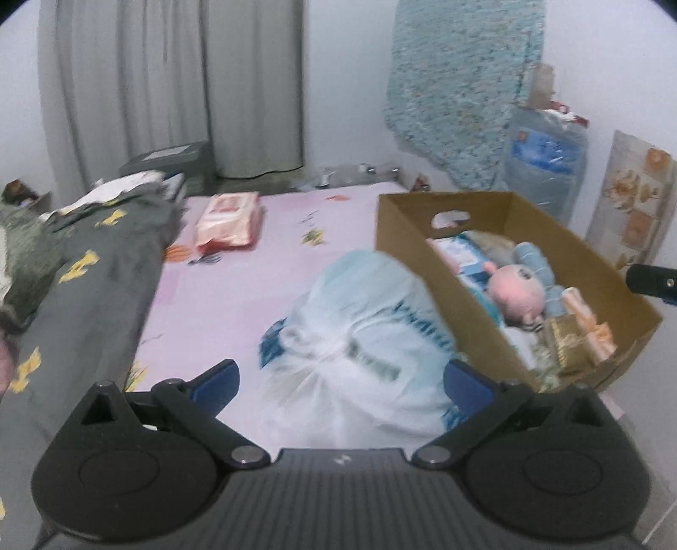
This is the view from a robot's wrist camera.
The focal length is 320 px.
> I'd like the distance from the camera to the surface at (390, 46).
Close to 1645 mm.
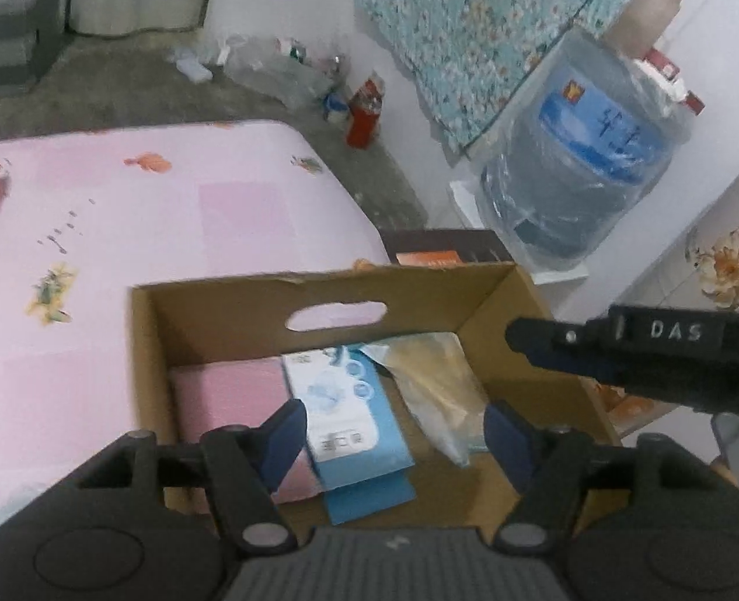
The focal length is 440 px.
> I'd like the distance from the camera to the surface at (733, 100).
Close to 474 mm.
